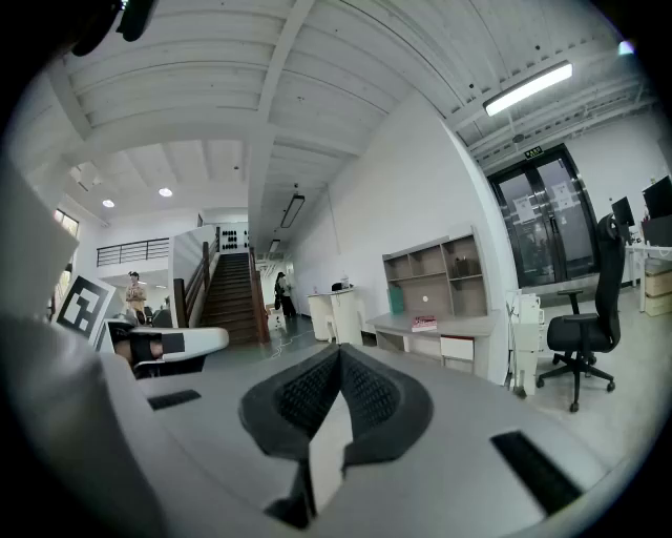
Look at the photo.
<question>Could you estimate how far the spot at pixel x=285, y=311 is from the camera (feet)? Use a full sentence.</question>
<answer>The camera sees the spot at pixel x=285, y=311 at a depth of 16.2 ft.</answer>
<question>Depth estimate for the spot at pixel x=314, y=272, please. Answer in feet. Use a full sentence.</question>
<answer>From where the picture was taken, the spot at pixel x=314, y=272 is about 11.6 ft away.</answer>
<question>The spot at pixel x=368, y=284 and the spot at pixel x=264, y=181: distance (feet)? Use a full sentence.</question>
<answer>The straight-line distance between the spot at pixel x=368, y=284 and the spot at pixel x=264, y=181 is 6.7 ft.</answer>
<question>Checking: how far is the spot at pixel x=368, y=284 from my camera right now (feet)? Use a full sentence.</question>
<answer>The distance from the camera to the spot at pixel x=368, y=284 is 6.6 ft.</answer>
